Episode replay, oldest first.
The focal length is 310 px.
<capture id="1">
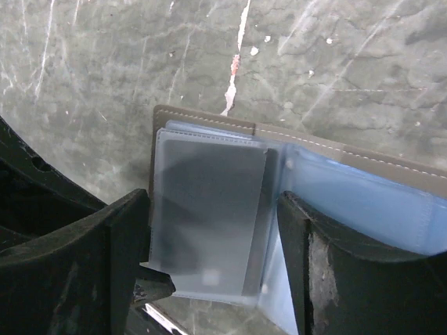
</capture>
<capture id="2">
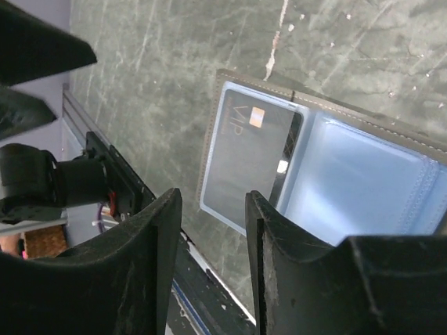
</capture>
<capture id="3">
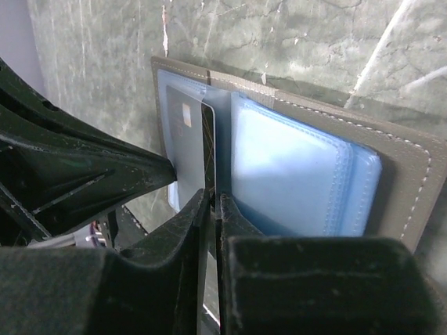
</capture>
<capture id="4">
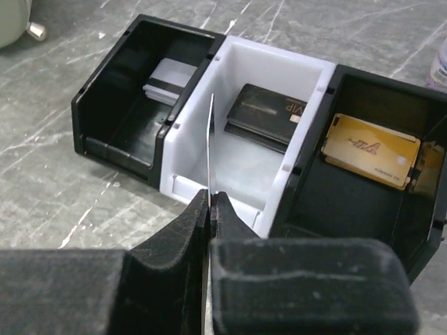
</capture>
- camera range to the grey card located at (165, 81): 398 millimetres
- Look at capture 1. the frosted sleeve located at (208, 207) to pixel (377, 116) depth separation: 29 millimetres
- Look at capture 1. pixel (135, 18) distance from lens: 185 millimetres
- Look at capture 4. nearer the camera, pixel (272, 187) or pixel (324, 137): pixel (272, 187)
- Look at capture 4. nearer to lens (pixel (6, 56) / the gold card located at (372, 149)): the gold card located at (372, 149)
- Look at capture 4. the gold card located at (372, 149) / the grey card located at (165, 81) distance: 264 millimetres
